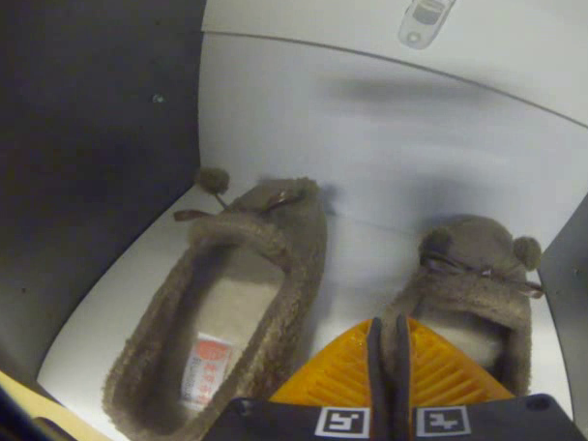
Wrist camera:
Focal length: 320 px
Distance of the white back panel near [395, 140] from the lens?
21.4 centimeters.
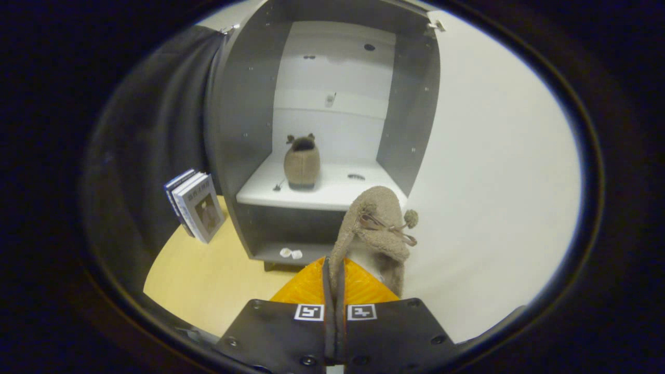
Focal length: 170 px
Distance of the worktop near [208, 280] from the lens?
34.1 centimeters.
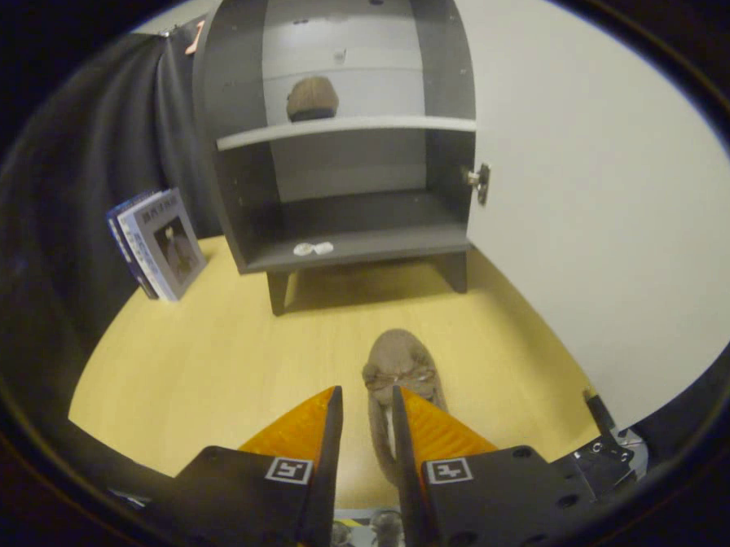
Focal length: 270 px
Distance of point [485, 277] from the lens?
48.3 centimeters.
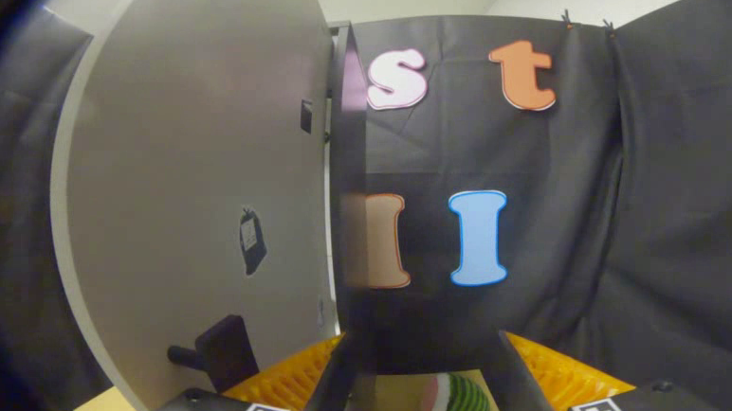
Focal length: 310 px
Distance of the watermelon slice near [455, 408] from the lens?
50.0 centimeters.
